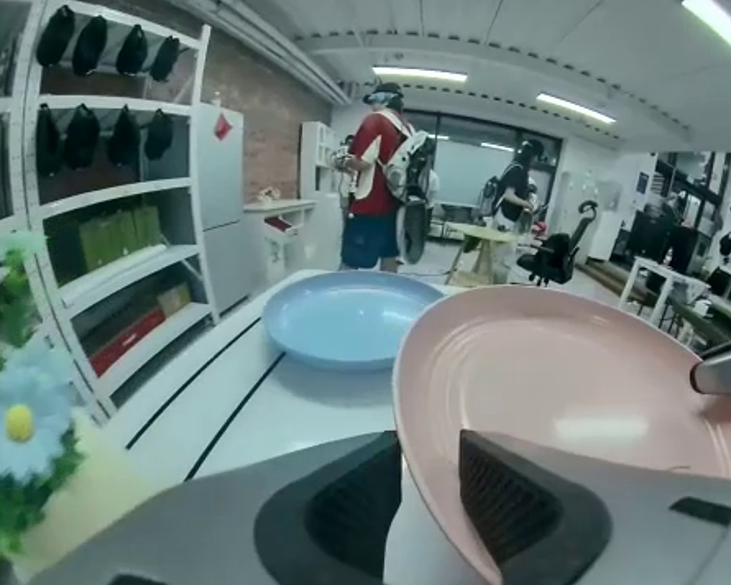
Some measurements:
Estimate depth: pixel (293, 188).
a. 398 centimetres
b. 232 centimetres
a.
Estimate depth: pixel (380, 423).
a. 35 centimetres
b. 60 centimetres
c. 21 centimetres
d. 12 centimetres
c.
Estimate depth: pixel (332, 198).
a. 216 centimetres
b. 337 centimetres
b.
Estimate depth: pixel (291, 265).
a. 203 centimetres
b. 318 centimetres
b.
